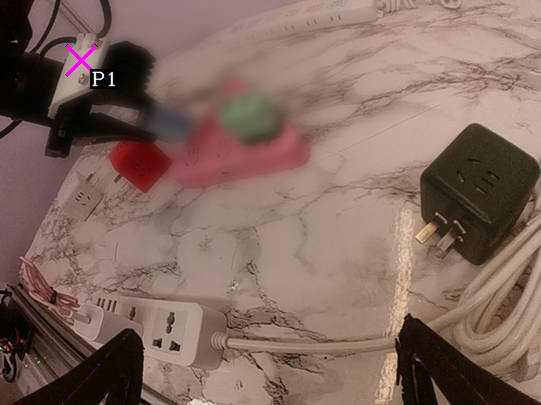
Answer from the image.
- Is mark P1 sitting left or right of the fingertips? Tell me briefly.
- That's left.
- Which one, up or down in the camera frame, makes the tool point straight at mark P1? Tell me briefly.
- That's a move up.
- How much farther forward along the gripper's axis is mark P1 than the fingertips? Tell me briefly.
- 11.2 cm along the approach axis.
